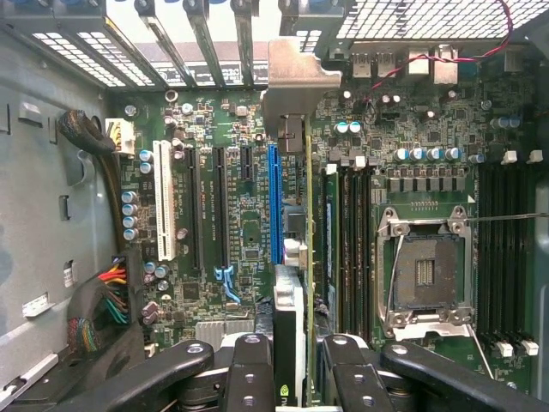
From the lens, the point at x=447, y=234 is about 26.3cm away.
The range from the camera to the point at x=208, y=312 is 26.0cm.
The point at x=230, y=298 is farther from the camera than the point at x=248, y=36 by 9.5cm.
